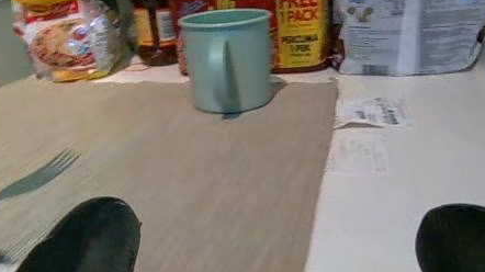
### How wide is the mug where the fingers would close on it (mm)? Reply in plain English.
About 77 millimeters, judging by the image.

